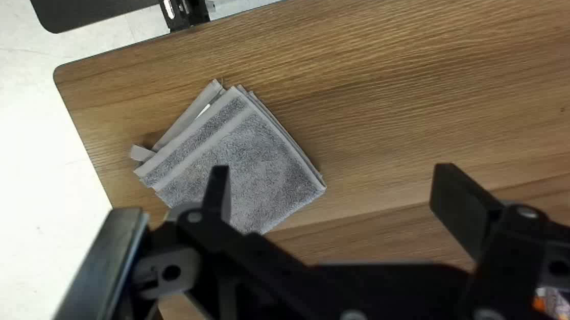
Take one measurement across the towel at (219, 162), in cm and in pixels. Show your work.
Physical size ≈ 17.2 cm
Endpoints: (183, 117), (271, 227)
Size in pixels = √((271 - 183)² + (227 - 117)²) = 141 px
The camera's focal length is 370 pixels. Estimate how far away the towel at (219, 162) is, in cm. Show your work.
Distance from the camera = focal length · physical size / size in pixels = 370 · 17.2 / 141 = 45.1 cm
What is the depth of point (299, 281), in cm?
8.1
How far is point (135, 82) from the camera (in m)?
0.447
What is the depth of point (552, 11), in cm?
39.3
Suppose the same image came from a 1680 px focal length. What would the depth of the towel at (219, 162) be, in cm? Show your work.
Distance from the camera = focal length · physical size / size in pixels = 1680 · 17.2 / 141 = 204.9 cm
